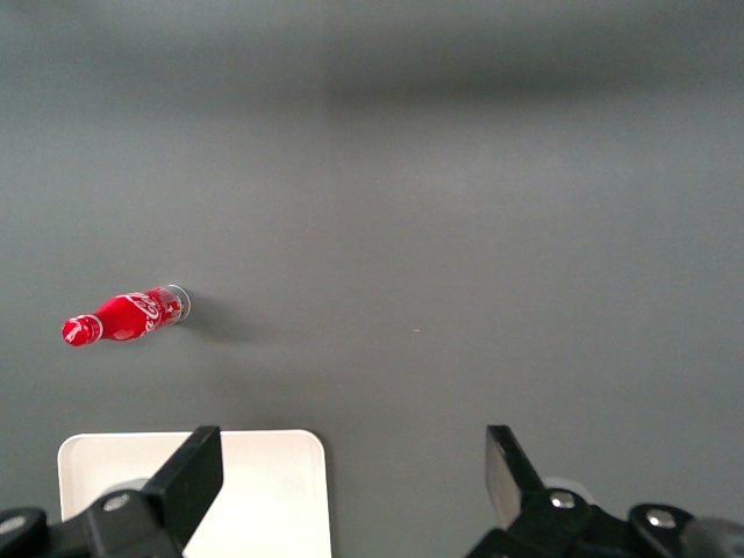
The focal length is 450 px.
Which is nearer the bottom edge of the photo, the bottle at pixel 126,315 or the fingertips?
The fingertips are closer to the bottom edge than the bottle at pixel 126,315.
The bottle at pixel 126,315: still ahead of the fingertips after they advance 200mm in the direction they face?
yes
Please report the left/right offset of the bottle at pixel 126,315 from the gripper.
About 26.4cm left.
